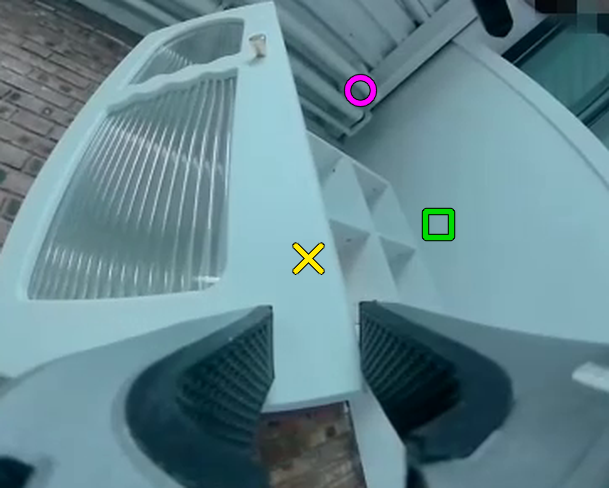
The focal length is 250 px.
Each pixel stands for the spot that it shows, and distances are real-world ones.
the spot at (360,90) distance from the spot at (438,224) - 84 centimetres.
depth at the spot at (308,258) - 12 centimetres.
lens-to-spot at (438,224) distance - 114 centimetres.
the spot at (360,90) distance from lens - 122 centimetres.
